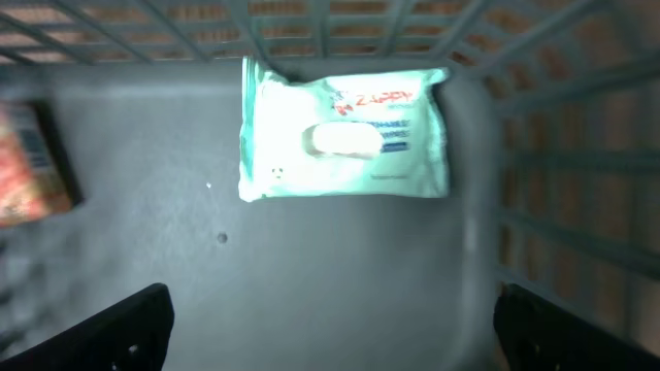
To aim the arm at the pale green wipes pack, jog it 8 millimetres to the right and 14 millimetres up.
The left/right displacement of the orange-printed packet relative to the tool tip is 185 millimetres to the left.
